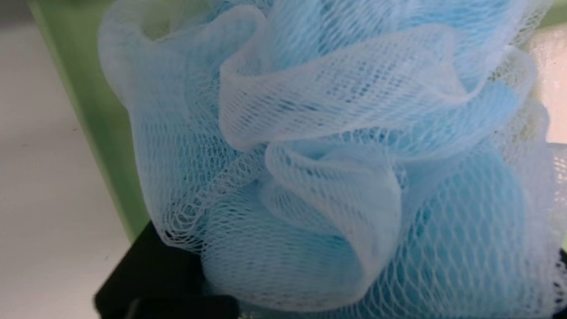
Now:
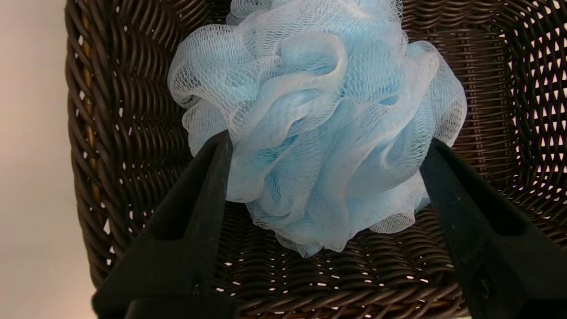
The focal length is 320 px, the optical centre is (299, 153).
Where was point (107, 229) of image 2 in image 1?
out of view
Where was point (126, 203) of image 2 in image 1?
out of view
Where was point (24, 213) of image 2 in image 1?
out of view
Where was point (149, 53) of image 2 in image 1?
out of view
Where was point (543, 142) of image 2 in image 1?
out of view
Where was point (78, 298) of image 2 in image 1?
out of view
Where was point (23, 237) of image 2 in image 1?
out of view
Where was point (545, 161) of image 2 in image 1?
out of view
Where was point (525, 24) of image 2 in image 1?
out of view
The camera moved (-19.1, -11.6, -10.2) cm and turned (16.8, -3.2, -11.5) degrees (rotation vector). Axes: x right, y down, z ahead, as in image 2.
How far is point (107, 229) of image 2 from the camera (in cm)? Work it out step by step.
Same point in image 1: out of view, so can't triangulate
Estimated depth ~ 12.8 cm
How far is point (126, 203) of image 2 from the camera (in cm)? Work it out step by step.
Same point in image 1: out of view, so can't triangulate
Estimated depth ~ 13.5 cm
